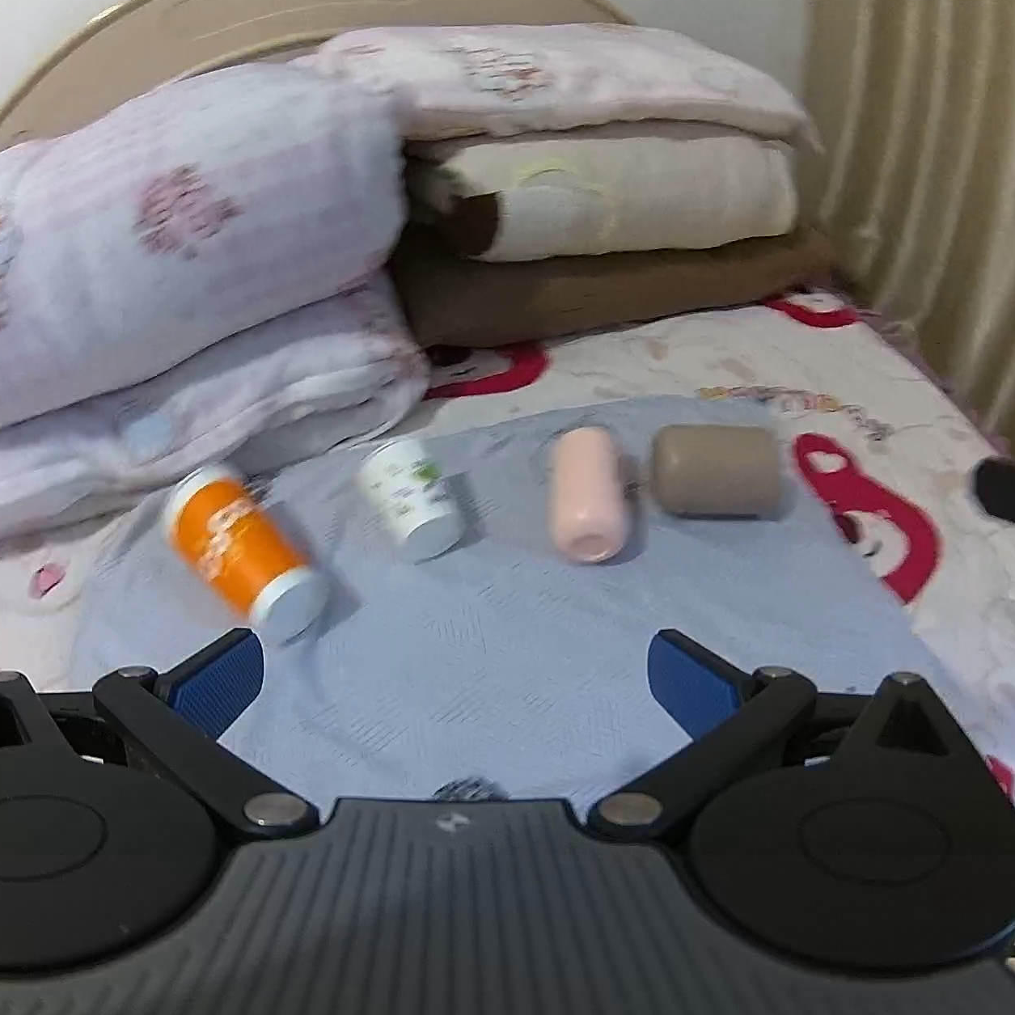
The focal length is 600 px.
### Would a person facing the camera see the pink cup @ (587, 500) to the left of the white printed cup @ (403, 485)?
yes

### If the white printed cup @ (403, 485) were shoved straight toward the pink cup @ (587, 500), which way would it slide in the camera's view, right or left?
right

